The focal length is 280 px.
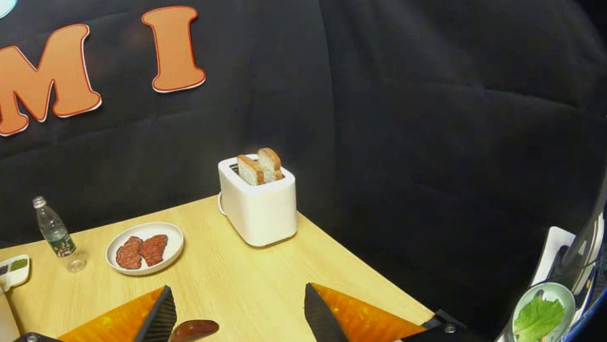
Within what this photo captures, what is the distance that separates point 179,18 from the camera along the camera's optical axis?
60.9 centimetres

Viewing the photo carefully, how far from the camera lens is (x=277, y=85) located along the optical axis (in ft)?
2.832

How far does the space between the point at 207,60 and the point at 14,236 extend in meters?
0.951

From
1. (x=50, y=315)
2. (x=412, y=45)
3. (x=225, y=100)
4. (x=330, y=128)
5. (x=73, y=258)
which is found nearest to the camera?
(x=50, y=315)

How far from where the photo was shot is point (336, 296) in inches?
5.06

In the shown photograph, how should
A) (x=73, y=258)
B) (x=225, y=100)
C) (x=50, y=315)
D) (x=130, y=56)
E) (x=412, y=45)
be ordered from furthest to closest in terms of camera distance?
(x=225, y=100)
(x=412, y=45)
(x=130, y=56)
(x=73, y=258)
(x=50, y=315)

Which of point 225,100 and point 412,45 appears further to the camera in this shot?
point 225,100

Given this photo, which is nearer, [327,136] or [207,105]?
[207,105]

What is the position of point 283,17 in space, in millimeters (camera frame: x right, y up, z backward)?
(-33, 598, -792)

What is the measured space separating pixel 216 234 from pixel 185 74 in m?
0.519

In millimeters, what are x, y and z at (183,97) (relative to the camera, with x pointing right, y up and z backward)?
(-340, 247, -703)

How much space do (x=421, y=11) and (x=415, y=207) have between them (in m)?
0.673

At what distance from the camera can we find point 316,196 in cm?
111.1

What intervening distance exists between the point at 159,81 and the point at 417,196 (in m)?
0.875

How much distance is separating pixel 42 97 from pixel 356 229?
121.4cm

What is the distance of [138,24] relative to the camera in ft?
1.804

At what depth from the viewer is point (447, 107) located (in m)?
0.659

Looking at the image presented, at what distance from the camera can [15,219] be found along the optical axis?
0.467 metres

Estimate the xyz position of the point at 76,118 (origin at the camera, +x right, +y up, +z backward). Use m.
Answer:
(-0.614, 0.175, -0.537)

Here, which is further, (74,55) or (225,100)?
(225,100)

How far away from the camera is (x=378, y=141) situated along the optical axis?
88.2 centimetres

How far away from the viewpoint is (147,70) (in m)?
0.615

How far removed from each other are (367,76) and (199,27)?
554 mm
